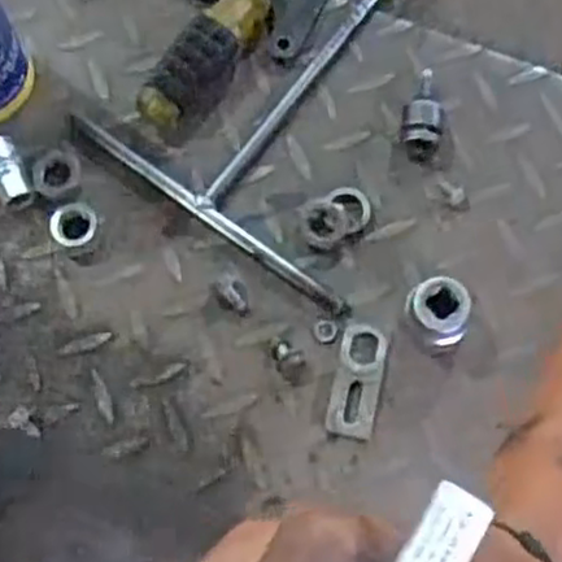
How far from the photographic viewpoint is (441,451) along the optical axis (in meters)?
0.470

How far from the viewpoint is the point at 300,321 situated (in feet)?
1.604

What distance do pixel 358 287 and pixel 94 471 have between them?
0.184 meters

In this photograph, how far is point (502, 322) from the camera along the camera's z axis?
48.6 cm

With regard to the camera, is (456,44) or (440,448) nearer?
(440,448)

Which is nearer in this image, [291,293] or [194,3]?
[291,293]

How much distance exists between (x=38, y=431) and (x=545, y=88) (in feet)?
1.165

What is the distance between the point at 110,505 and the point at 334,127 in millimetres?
261

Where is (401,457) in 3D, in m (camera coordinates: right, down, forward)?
(0.065, 0.094, 0.469)

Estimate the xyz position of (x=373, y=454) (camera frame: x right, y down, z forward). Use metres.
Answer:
(0.049, 0.092, 0.470)

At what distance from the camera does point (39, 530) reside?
341 mm

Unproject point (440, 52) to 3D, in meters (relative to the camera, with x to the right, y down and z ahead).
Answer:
(0.100, -0.143, 0.538)

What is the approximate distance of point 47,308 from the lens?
1.619 ft

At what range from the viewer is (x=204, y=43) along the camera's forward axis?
508 millimetres

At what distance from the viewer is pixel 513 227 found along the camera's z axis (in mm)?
500

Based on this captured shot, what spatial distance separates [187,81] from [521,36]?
0.213 m

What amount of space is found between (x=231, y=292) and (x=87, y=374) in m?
0.089

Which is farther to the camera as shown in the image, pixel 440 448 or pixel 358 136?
pixel 358 136

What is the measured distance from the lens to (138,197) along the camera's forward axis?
50.4 centimetres

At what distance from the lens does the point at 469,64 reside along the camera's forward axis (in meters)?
0.533

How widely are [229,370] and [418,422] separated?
10.7 centimetres
